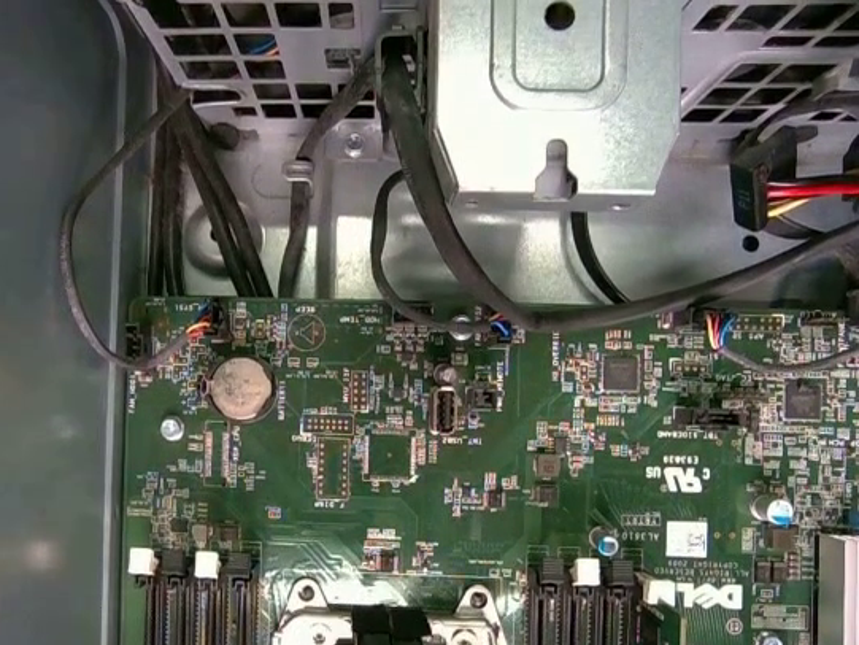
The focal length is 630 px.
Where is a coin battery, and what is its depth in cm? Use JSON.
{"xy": [240, 386], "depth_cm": 20.2}
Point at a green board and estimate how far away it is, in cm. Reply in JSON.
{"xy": [480, 477], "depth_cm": 20.4}
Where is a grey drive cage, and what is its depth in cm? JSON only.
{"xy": [558, 96], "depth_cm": 12.3}
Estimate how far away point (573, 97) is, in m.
0.123
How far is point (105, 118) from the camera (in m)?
0.194
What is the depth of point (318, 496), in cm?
20.6
